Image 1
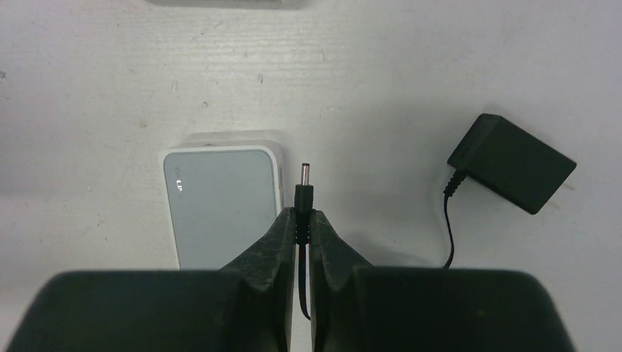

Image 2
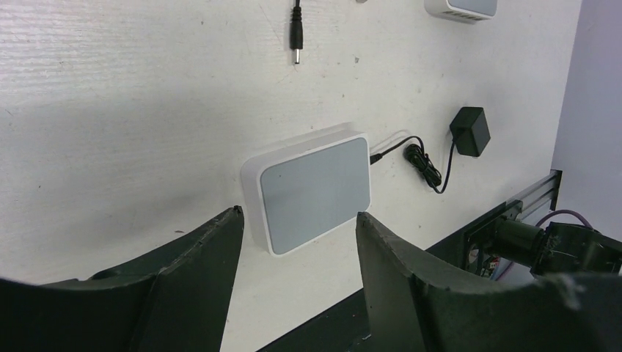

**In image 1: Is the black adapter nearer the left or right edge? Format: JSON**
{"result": "right"}

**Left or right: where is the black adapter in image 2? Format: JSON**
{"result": "right"}

